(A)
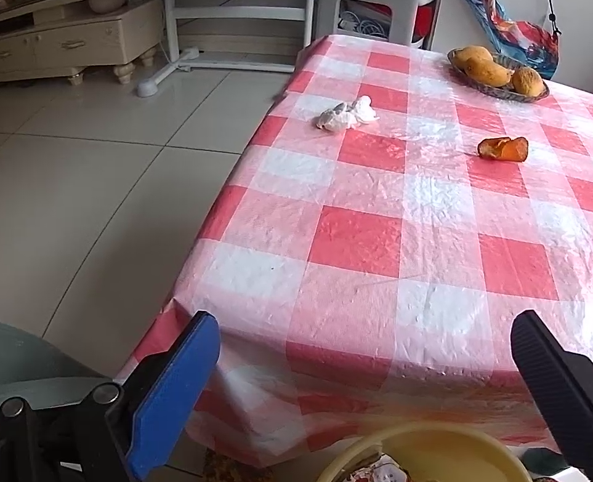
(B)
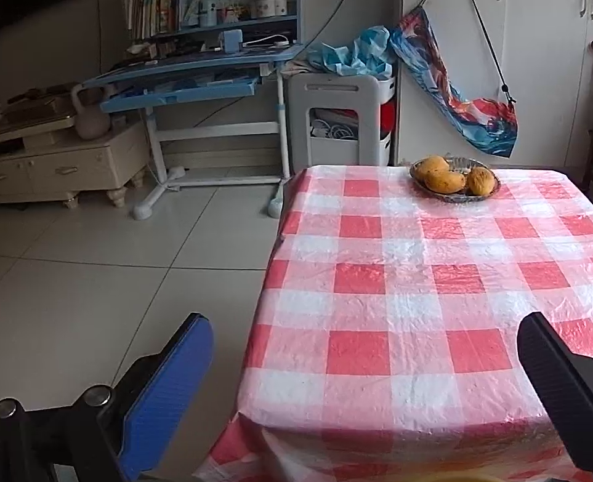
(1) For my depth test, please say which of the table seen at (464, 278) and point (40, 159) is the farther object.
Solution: Point (40, 159) lies farther out.
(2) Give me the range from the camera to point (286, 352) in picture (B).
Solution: About 13.3 in.
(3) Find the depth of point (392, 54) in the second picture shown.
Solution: Approximately 47.0 in.
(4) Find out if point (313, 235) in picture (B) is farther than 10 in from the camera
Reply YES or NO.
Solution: YES
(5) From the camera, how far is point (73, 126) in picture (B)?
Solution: Roughly 56.3 in.
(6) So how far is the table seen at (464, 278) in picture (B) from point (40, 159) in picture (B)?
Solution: Somewhere around 70.1 in.
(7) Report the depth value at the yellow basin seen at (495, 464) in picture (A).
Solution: It's about 11.4 in away.
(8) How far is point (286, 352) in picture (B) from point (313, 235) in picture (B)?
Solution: 7.6 in
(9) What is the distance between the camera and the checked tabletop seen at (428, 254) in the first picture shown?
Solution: I'd estimate 9.2 in.
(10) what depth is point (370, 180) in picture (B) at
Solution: Looks like 24.2 in.
